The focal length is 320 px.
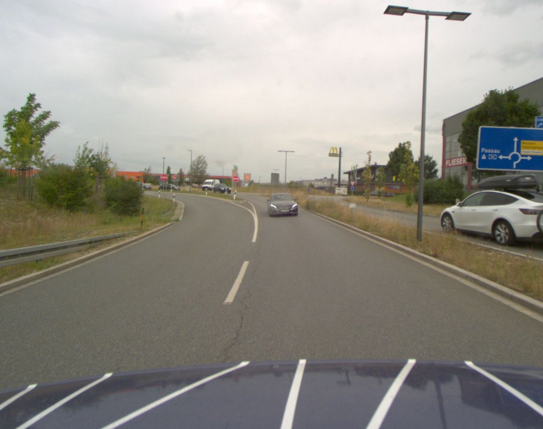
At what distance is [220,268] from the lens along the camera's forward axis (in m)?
7.63

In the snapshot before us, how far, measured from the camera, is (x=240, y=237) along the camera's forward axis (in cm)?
1273

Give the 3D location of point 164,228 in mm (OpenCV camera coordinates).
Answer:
(-4819, 603, 15635)

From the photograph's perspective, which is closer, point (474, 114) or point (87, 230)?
point (87, 230)

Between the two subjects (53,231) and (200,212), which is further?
(200,212)

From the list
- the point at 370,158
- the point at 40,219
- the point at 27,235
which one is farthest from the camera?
the point at 370,158

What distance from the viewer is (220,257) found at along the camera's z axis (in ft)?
29.6

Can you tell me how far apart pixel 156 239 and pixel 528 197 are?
40.2 ft

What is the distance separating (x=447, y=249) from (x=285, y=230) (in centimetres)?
705

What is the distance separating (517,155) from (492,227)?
32.9 feet

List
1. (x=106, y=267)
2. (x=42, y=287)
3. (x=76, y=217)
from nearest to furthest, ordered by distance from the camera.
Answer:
(x=42, y=287), (x=106, y=267), (x=76, y=217)

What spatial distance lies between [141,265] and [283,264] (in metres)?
3.53

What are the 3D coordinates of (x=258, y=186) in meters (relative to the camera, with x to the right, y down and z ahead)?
(-2.31, -5.67, 66.00)

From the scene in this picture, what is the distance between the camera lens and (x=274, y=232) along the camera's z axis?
13.6 meters

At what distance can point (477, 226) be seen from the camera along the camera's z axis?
31.4 feet

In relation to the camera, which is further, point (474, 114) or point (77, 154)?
point (77, 154)

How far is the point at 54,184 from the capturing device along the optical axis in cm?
1742

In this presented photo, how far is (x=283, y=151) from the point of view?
4811 cm

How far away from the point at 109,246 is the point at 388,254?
333 inches

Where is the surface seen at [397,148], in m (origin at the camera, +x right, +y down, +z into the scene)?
(18.85, -9.82, 45.77)

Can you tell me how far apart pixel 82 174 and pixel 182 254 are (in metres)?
11.9

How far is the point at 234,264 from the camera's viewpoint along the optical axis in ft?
26.0

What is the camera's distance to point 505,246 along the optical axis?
912 centimetres
